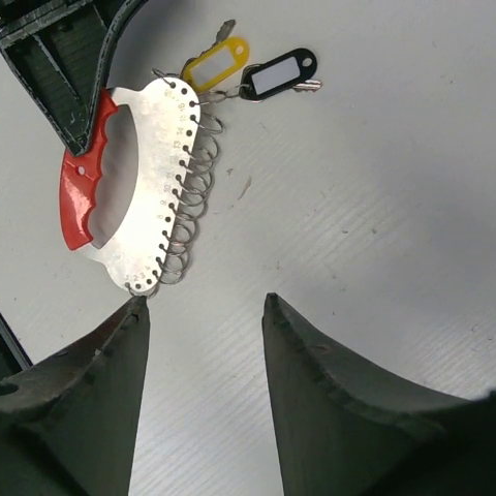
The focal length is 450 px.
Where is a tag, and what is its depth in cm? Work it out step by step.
Location: (274, 76)
Edge pixels: (242, 88), (316, 60)
Span in the image = sqrt((316 - 242)^2 + (88 - 60)^2) = 79 px
True span: about 5.0 cm
Distance from the camera = focal length * true span / span in the image = 450 * 5.0 / 79 = 28.5 cm
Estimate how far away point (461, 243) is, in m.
0.247
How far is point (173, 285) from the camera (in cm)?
32.1
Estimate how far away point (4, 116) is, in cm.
38.5
